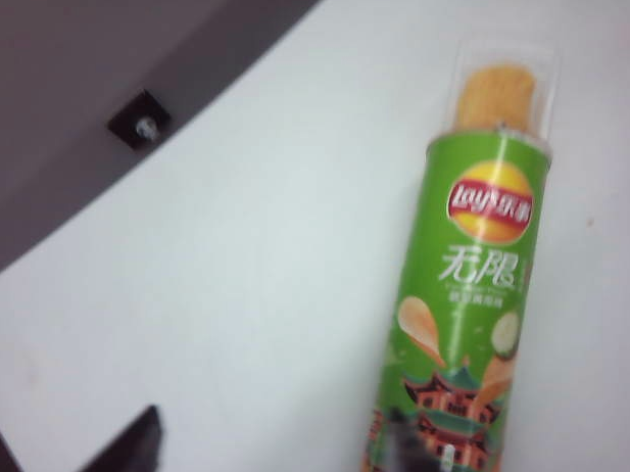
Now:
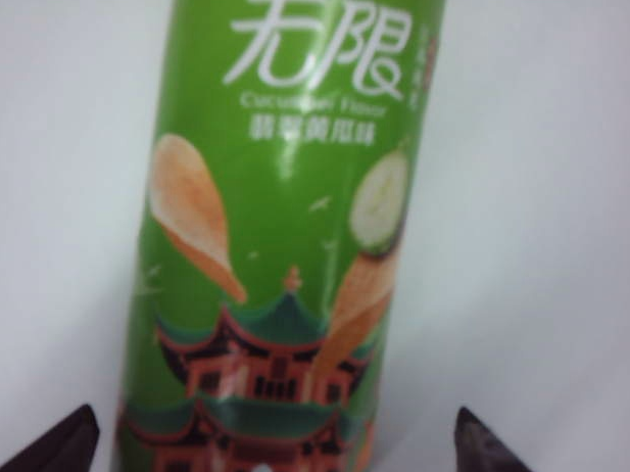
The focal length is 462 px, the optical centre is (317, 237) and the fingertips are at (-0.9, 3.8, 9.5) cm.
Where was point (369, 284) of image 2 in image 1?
[500, 370]
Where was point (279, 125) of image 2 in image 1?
[461, 296]
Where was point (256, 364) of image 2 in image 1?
[449, 397]
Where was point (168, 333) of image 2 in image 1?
[408, 380]
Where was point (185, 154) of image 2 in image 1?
[419, 305]
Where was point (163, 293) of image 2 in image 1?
[406, 363]
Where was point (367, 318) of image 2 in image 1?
[499, 387]
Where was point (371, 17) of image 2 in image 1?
[500, 256]
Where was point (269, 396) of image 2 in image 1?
[454, 412]
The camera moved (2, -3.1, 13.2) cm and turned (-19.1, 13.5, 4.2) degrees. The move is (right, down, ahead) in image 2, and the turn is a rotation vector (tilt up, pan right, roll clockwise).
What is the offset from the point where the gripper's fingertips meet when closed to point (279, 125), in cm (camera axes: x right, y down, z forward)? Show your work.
In image 1: (461, 296)
Lens distortion: small
Corrected for the turn = (461, 296) rotated by (19.1, -13.5, -4.2) degrees = (346, 134)
Disparity in x = 346 − 279 = 67 px
Pixels from centre = 346 − 317 = 29 px
Depth = (focal length × move right − pixels from centre × move ahead) / disparity = (462 × 2 − 29 × 13.2) / 67 = (924 − 382.8) / 67 = 541.2 / 67 = 8.1 cm
Right of the camera = (x − centre x) × depth / focal length = (279 − 317) × 8.1 / 462 = -0.7 cm
Down from the camera = (y − centre y) × depth / focal length = (125 − 237) × 8.1 / 462 = -2.0 cm
From the fingertips = (right, down, depth) − fingertips = (-0.7, -2.0, 8.1) − (-0.9, 3.8, 9.5) = (0.2, -5.8, -1.4) cm
Between the fingers? no
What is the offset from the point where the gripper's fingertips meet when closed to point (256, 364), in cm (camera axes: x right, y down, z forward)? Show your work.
In image 1: (449, 397)
Lens distortion: small
Corrected for the turn = (449, 397) rotated by (19.1, -13.5, -4.2) degrees = (337, 228)
Disparity in y = 228 − 364 = -136 px
Pixels from centre = 228 − 237 = -9 px
Depth = (focal length × move down − pixels from centre × move ahead) / disparity = (462 × (-3.1) − (-9) × 13.2) / (-136) = (-1432.2 − (-118.8)) / (-136) = -1313.4 / (-136) = 9.7 cm
Right of the camera = (x − centre x) × depth / focal length = (256 − 317) × 9.7 / 462 = -1.3 cm
Down from the camera = (y − centre y) × depth / focal length = (364 − 237) × 9.7 / 462 = 2.7 cm
From the fingertips = (right, down, depth) − fingertips = (-1.3, 2.7, 9.7) − (-0.9, 3.8, 9.5) = (-0.4, -1.1, 0.2) cm
Between the fingers? maybe
